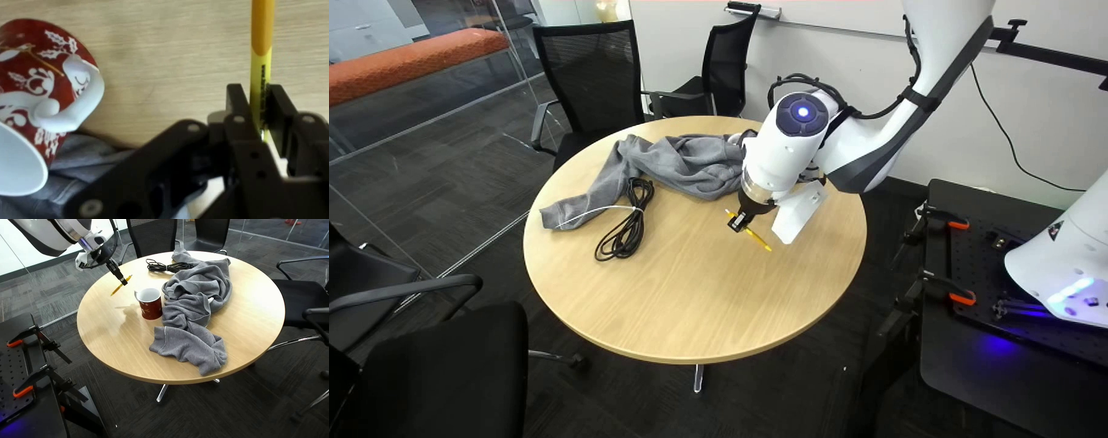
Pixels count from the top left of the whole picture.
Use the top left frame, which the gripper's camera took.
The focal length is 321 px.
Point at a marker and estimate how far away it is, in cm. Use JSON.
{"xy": [263, 5], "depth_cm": 14.4}
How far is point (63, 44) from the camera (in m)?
0.230
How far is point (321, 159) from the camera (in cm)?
9.6
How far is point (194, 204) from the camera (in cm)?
36.0
